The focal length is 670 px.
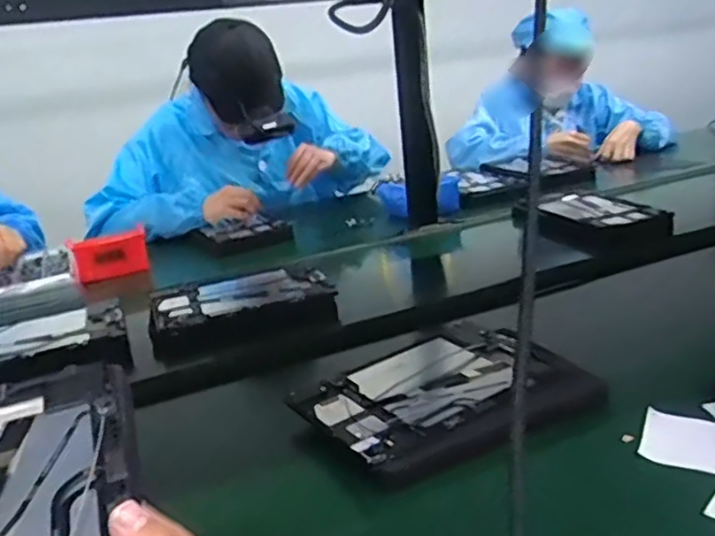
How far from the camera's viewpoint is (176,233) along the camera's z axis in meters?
1.294

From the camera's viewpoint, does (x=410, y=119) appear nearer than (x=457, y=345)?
No

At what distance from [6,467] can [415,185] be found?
3.128ft

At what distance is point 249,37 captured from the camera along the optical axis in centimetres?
122.6

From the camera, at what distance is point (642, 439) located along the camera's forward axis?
21.50 inches

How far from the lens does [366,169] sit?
148.3 centimetres

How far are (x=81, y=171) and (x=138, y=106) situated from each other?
0.370 meters

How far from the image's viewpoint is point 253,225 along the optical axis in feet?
4.122

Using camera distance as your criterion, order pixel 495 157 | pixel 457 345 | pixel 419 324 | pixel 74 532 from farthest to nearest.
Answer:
pixel 495 157, pixel 419 324, pixel 457 345, pixel 74 532

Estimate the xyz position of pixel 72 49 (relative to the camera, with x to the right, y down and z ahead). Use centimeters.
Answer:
(-74.8, -57.2, 175.1)

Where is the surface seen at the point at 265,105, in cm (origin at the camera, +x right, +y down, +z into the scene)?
(-17.2, -30.2, 124.5)

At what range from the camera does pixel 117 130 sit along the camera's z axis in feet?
6.300

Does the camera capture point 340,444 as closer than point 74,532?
No

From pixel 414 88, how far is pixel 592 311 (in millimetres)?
469

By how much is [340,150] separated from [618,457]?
1.025m

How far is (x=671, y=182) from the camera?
1.437 metres

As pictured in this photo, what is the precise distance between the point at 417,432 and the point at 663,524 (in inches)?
7.81

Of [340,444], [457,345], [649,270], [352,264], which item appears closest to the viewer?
[340,444]

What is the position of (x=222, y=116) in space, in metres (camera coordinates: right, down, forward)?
(-0.261, -0.293, 1.290)

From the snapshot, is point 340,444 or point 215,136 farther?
point 215,136

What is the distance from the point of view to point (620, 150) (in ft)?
5.251

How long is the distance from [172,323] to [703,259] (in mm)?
758

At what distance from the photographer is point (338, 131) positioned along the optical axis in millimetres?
1457
